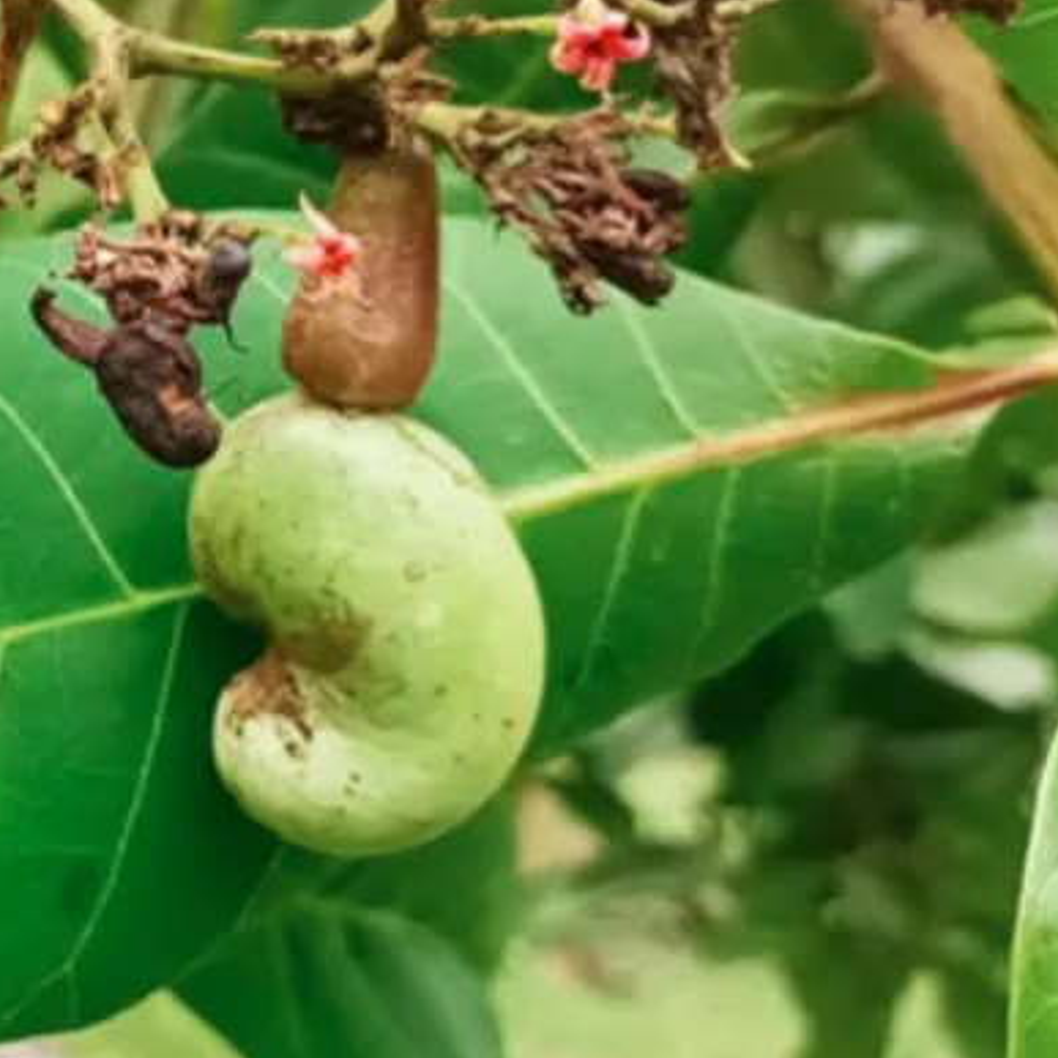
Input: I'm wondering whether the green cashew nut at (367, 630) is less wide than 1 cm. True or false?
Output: False
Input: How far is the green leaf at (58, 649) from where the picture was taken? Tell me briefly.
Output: The depth is 34.8 cm.
